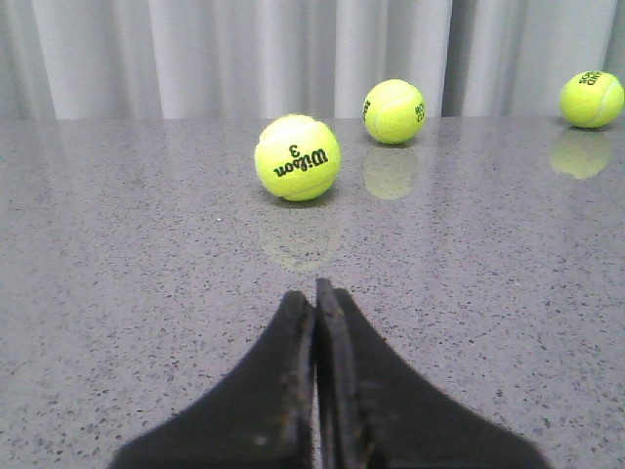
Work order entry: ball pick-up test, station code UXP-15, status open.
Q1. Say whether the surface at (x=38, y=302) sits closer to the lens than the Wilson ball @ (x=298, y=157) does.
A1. Yes.

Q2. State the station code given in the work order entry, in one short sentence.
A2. The station code is UXP-15.

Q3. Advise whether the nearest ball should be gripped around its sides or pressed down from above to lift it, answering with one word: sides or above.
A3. Sides

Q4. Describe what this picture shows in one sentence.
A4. Three yellow-green balls with dark markings sit on a speckled gray surface in front of a pale, vertically ridged backdrop, with a dark gripper at the bottom of the view.

